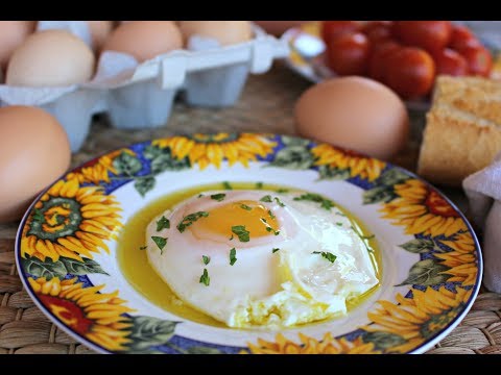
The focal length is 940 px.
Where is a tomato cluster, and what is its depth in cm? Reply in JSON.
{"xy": [403, 52], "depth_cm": 54.9}
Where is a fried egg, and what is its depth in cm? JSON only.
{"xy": [261, 256], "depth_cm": 38.2}
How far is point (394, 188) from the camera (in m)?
0.451
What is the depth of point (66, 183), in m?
0.433
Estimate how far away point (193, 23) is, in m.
0.519
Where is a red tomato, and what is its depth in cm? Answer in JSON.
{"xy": [424, 33], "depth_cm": 56.6}
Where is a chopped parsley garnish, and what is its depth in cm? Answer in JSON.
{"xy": [317, 200], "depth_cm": 44.5}
